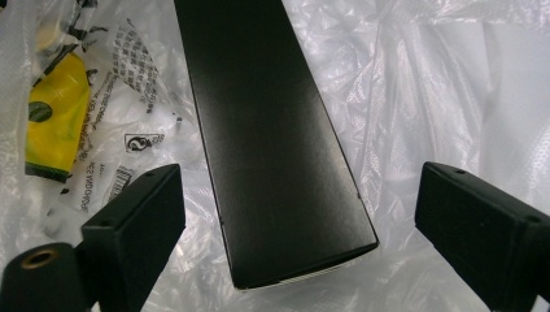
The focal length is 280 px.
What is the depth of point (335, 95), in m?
0.170
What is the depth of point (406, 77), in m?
0.169
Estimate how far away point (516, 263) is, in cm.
6.2
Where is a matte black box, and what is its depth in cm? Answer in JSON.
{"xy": [296, 228], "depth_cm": 9.0}
